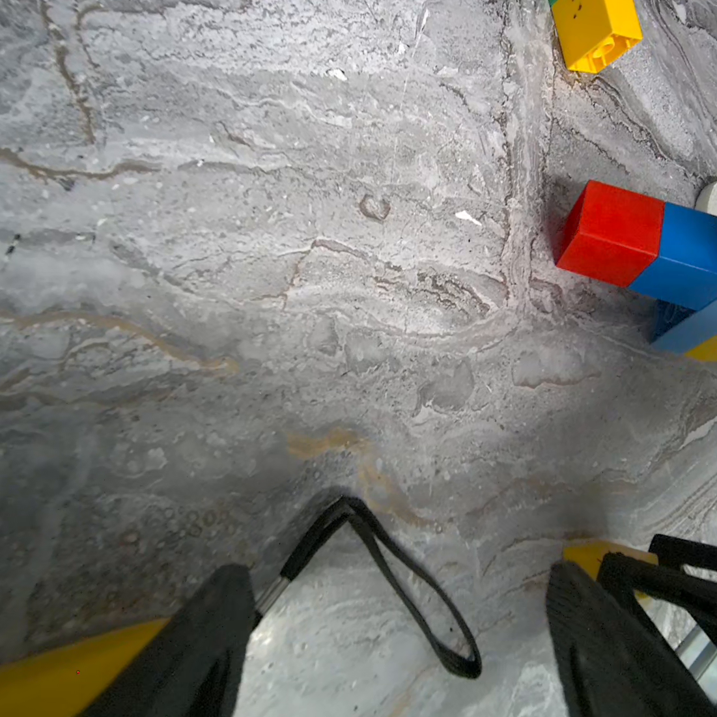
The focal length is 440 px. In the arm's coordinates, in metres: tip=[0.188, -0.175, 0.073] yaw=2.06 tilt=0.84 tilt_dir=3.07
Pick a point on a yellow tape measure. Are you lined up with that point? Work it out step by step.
Yellow tape measure: pixel (4, 692)
Going straight down, the gripper lands at: (312, 541)
Gap right in the picture ≈ -0.073 m
Gap up in the picture ≈ -0.019 m
Picture right, in the arm's axes = (cos(yaw), sin(yaw)) = (cos(2.06), sin(2.06)) = (-0.470, 0.883)
Picture up, in the arm's axes = (-sin(yaw), cos(yaw)) = (-0.883, -0.470)
Move = gap right × picture right + gap up × picture up = -0.073 × (-0.470, 0.883) + (-0.019) × (-0.883, -0.470) = (0.051, -0.056) m
Goal = tip + move = (0.188, -0.175) + (0.051, -0.056) = (0.239, -0.231) m
Length of the move = √(0.051² + (-0.056)²) = 0.076 m
Lined up (within 0.02 m)? 0.076 ≥ 0.02, so no
